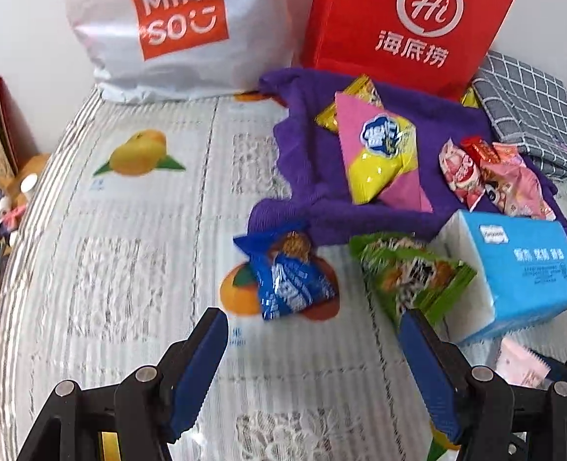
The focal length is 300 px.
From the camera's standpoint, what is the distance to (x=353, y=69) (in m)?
0.328

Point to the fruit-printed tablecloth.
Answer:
[132, 267]

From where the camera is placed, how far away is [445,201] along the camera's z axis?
0.893 feet

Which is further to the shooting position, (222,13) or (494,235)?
(222,13)

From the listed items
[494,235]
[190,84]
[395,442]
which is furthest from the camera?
[190,84]

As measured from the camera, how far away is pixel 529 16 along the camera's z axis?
12.22 inches

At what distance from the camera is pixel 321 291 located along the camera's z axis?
0.199 metres

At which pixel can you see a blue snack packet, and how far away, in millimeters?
[290,277], 194 millimeters

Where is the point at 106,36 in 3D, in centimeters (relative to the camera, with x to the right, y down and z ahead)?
(-18.9, -19.8, 22.7)

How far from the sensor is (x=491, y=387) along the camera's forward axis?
0.059m

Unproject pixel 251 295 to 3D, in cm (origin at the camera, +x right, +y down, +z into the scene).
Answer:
(-2.2, 4.4, 20.2)

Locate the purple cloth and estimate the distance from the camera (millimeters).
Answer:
(304, 168), 226 millimeters

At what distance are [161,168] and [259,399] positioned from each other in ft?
0.666

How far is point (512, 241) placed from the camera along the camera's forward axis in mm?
182

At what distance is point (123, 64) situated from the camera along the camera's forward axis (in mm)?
254

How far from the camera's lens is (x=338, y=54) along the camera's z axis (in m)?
0.312

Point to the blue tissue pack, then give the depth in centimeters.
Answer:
(517, 267), 17.0 centimeters

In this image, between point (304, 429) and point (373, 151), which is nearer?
point (304, 429)

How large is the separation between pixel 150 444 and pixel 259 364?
0.132 meters

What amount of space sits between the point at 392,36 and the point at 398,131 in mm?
162

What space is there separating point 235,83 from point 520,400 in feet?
1.162
